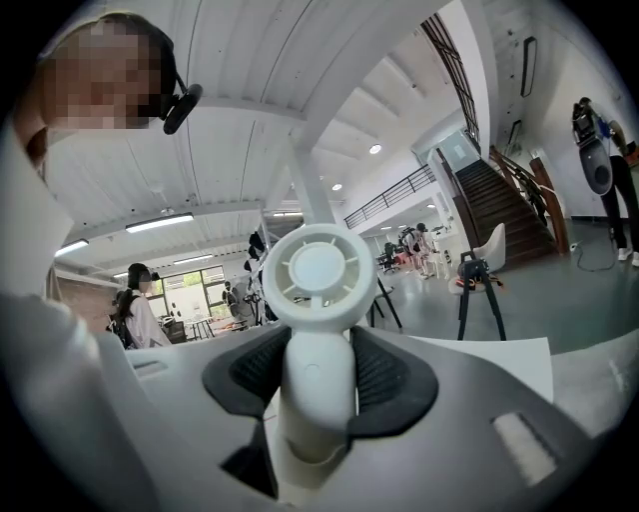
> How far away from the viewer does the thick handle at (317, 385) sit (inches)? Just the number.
2.3
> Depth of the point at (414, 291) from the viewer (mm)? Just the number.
2533
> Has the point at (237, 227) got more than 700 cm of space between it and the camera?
no
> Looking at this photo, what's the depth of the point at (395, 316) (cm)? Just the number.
146.2
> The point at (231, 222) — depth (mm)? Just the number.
3279
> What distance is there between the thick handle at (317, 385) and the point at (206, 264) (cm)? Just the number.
613.9
